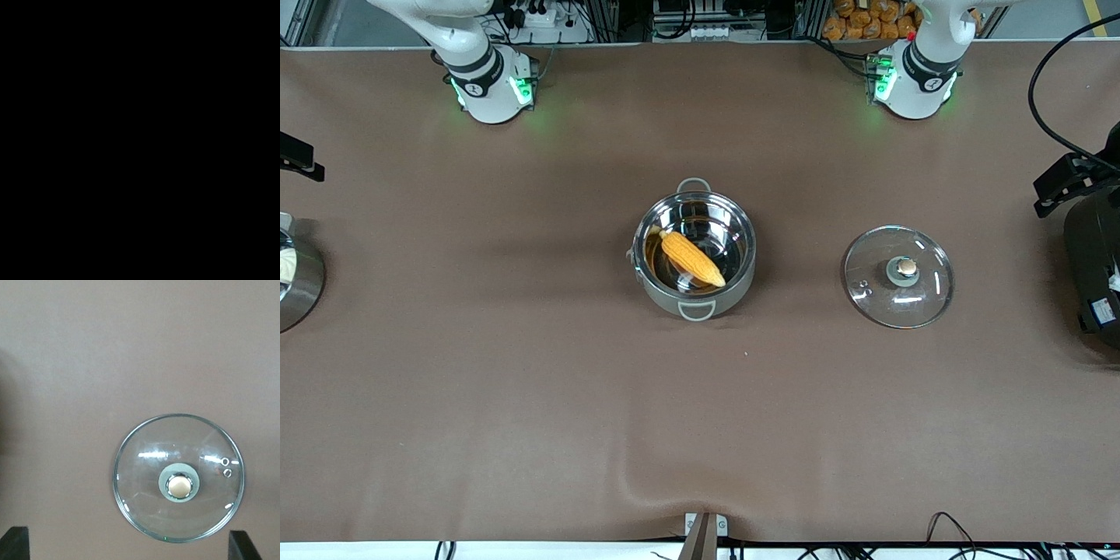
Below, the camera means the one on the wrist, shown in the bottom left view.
Determine whether the lid at pixel [178, 478] is narrower than 50 centimeters. (Y/N)

Y.

Find the distance between the lid at pixel [178, 478] and the camera.

About 56.6 centimeters.

